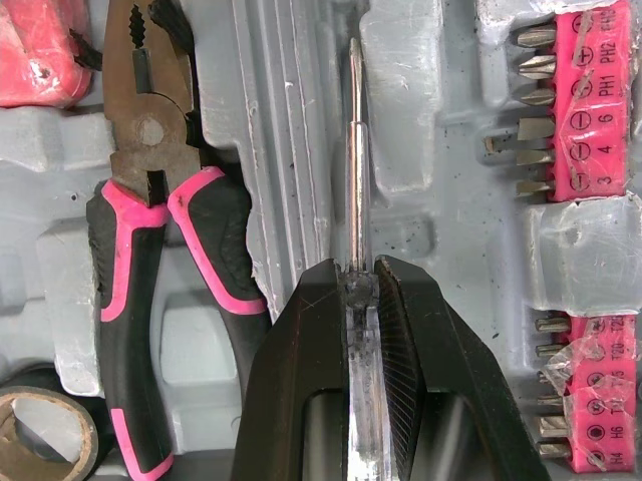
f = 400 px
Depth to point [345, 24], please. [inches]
4.4
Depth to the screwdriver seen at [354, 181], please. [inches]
4.1
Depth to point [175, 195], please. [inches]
4.3
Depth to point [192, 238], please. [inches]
4.3
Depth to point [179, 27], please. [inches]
4.0
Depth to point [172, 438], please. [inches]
5.2
